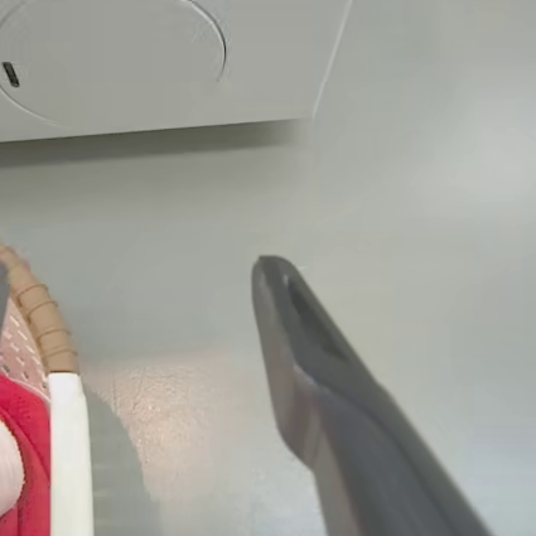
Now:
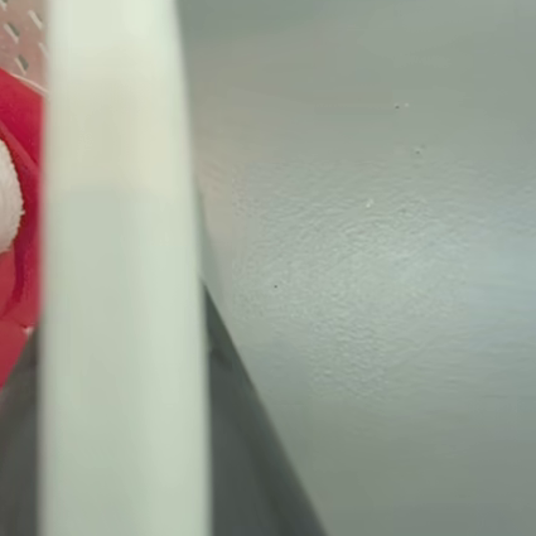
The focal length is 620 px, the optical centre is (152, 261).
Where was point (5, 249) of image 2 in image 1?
[12, 506]
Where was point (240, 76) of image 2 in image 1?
[165, 378]
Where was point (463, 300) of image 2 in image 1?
[320, 532]
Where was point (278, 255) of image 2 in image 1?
[194, 502]
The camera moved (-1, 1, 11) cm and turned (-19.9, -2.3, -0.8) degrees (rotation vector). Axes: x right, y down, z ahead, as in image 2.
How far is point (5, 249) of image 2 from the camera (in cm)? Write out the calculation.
Same point in image 1: (12, 506)
Lens distortion: small
With the camera's turn undone = (12, 506) rotated by (19.9, 2.3, 0.8) degrees = (45, 276)
Shift in x = 45 - 5 = 40 px
Pixels from centre = 45 - 152 = -107 px
Depth = (focal length · move right - pixels from centre · move ahead) / shift = (620 · (-1) - (-107) · 11) / 40 = (-620 - (-1177)) / 40 = 557 / 40 = 13.9 cm
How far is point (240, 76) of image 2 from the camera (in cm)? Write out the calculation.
Same point in image 1: (165, 378)
Lens distortion: small
With the camera's turn undone = (165, 378) rotated by (19.9, 2.3, 0.8) degrees = (190, 161)
Shift in y = 161 - 76 = 85 px
Pixels from centre = 161 - 261 = -100 px
Depth = (focal length · move down - pixels from centre · move ahead) / shift = (620 · 1 - (-100) · 11) / 85 = (620 - (-1100)) / 85 = 1720 / 85 = 20.2 cm
